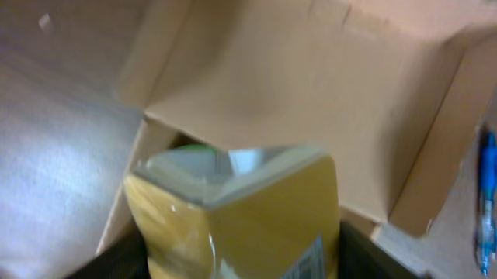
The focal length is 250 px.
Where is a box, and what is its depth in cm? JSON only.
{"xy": [358, 77], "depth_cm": 17.8}
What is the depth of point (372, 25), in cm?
17.9
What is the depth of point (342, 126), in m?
0.177
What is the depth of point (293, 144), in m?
0.180
